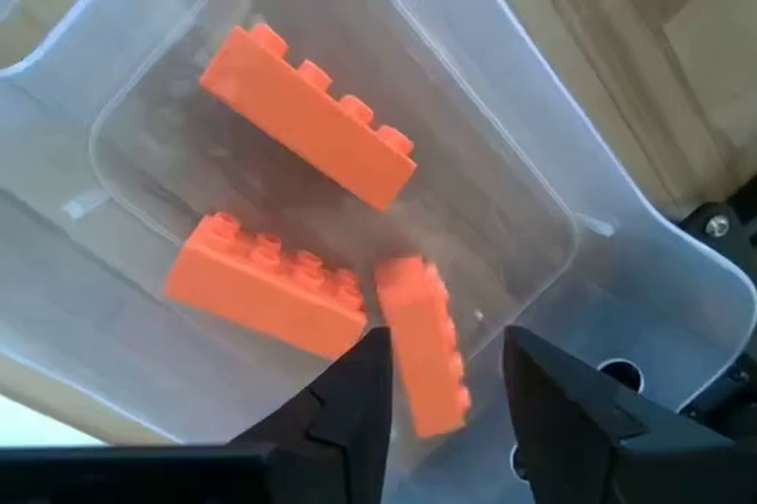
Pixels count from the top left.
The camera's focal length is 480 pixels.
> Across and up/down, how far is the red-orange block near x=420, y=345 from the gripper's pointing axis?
Left 6 millimetres, down 29 millimetres.
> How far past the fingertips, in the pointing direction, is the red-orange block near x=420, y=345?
51 millimetres.
